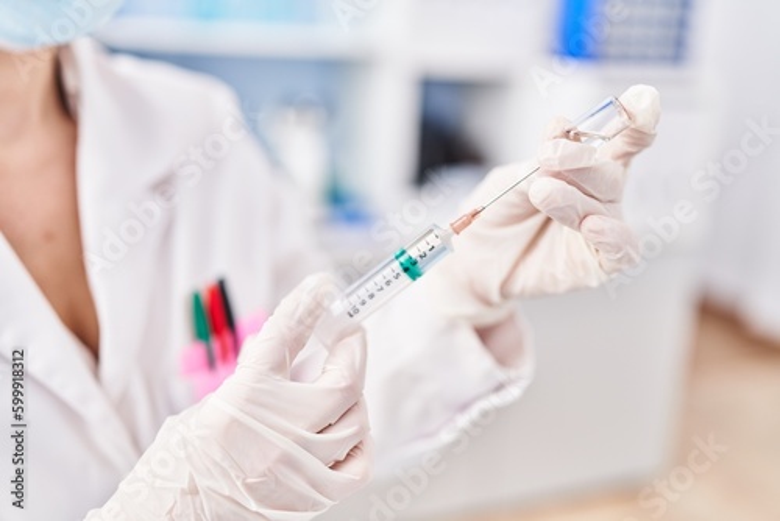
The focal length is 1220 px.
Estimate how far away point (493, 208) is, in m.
0.683
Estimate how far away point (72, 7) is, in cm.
69.5
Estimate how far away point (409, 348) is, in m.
0.780
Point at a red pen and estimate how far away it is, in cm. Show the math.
Pixel: (219, 323)
Edges: (212, 284), (226, 361)
Span in the image = √((226 - 212)² + (361 - 284)²) = 78 px
Physical span ≈ 5.0 cm
Depth = focal length × physical span / span in the image = 1220 × 5.0 / 78 = 78.2 cm
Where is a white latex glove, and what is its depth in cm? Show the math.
Pixel: (549, 223)
Edges: (446, 314), (659, 117)
Span in the image = √((659 - 446)² + (314 - 117)²) = 290 px
Physical span ≈ 15.9 cm
Depth = focal length × physical span / span in the image = 1220 × 15.9 / 290 = 66.9 cm
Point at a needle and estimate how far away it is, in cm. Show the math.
Pixel: (482, 208)
Edges: (453, 230), (538, 167)
Span in the image = √((538 - 453)² + (230 - 167)²) = 106 px
Physical span ≈ 5.7 cm
Depth = focal length × physical span / span in the image = 1220 × 5.7 / 106 = 65.6 cm
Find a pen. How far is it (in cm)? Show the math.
Pixel: (202, 328)
Edges: (194, 292), (212, 368)
Span in the image = √((212 - 194)² + (368 - 292)²) = 78 px
Physical span ≈ 5.1 cm
Depth = focal length × physical span / span in the image = 1220 × 5.1 / 78 = 79.8 cm
